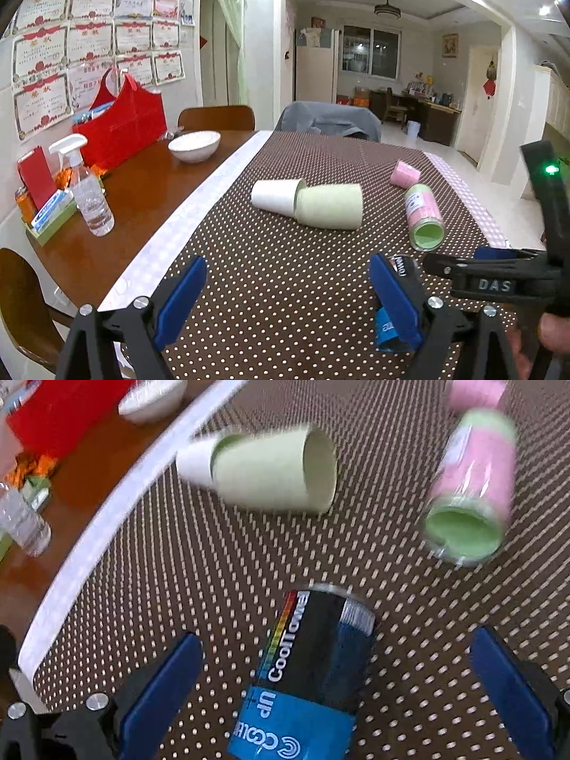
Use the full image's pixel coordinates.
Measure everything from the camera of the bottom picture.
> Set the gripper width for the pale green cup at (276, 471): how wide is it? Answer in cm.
approximately 7.0 cm
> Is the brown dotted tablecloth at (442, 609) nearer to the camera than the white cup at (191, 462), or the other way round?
the brown dotted tablecloth
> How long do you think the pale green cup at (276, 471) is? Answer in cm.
approximately 12.1 cm
